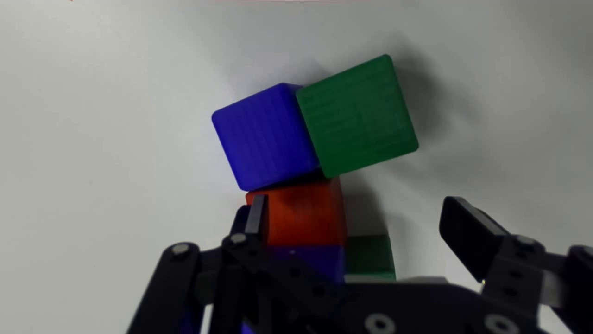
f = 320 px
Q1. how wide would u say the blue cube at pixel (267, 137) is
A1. 4.9cm

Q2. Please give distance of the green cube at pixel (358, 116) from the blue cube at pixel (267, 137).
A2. 5.0cm

